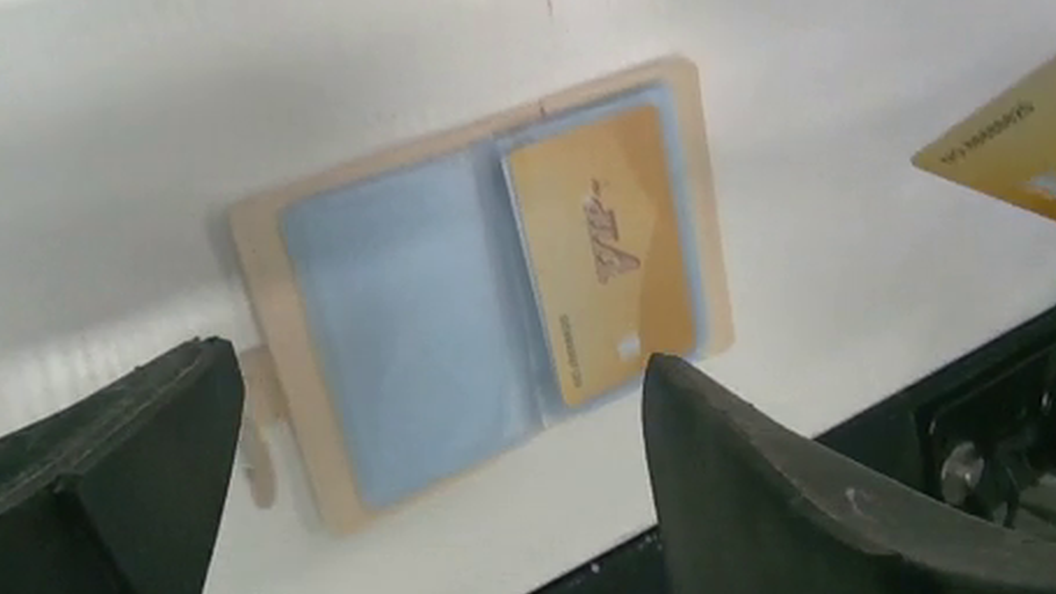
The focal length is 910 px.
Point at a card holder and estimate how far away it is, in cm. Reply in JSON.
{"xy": [472, 284], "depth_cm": 27.0}
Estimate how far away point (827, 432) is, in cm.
37.0
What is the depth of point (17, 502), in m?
0.08
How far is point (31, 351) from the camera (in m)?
0.22
